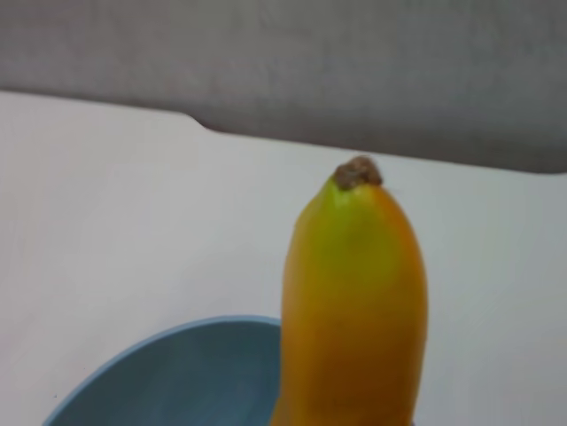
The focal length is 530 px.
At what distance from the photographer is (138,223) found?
447mm

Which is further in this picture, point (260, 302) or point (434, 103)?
point (434, 103)

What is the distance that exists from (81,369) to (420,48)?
0.350 meters

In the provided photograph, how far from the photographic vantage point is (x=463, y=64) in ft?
1.443

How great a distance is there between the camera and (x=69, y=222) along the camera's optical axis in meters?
0.457

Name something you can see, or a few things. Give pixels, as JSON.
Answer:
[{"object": "banana", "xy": [355, 293]}]

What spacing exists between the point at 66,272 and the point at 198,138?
0.185 m

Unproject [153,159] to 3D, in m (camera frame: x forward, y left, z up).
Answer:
(0.512, 0.129, 0.052)

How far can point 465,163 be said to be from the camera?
507 millimetres

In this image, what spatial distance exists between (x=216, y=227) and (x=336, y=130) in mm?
174

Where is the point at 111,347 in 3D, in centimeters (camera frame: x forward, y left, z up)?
(35.7, 11.8, -8.8)

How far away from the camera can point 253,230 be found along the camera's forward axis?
42.7 centimetres

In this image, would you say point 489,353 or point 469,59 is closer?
point 489,353

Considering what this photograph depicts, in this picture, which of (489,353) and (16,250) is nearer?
(489,353)

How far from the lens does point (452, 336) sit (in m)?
0.337

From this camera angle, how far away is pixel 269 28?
18.86 inches

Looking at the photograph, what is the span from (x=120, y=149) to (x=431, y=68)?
0.301 m

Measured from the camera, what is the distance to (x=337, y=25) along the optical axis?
0.454 metres
